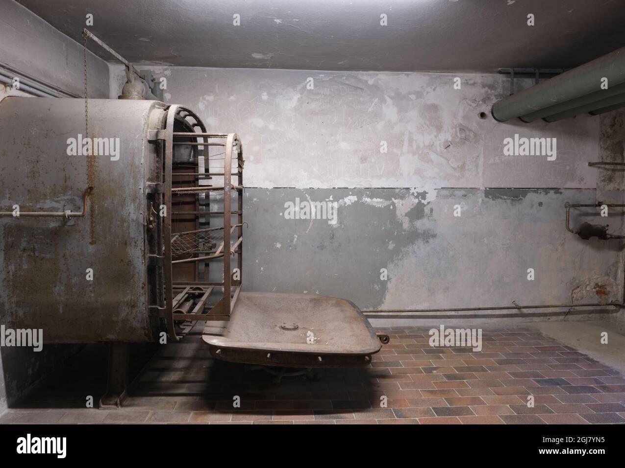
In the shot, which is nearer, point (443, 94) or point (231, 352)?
point (231, 352)

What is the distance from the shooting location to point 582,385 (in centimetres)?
356

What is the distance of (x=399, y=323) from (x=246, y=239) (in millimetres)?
2400

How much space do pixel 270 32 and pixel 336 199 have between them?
2122 millimetres

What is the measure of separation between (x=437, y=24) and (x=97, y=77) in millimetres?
3866

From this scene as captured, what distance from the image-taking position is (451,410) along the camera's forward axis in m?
3.12

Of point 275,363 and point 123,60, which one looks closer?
point 275,363

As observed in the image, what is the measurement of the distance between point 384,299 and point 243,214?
2237 mm

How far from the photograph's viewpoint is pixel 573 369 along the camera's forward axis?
12.8ft

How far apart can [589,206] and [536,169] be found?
94 cm

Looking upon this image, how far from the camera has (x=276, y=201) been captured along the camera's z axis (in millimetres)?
4924

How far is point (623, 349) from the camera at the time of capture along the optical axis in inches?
175

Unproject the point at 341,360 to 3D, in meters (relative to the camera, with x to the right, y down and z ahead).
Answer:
(0.23, 1.00, 2.97)

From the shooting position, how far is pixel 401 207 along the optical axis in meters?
5.12

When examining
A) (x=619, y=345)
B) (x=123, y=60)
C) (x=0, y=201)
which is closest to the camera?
(x=0, y=201)

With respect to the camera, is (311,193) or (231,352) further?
(311,193)

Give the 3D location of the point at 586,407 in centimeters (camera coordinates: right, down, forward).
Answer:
(232, 147, 319)

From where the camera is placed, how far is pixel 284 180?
495 centimetres

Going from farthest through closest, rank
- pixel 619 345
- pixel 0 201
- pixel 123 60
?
pixel 619 345 → pixel 123 60 → pixel 0 201

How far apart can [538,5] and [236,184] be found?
145 inches

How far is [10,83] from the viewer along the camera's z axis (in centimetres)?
298

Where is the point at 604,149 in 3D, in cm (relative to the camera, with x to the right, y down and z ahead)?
(414, -121, 532)

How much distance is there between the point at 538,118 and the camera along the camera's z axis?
5.06 m
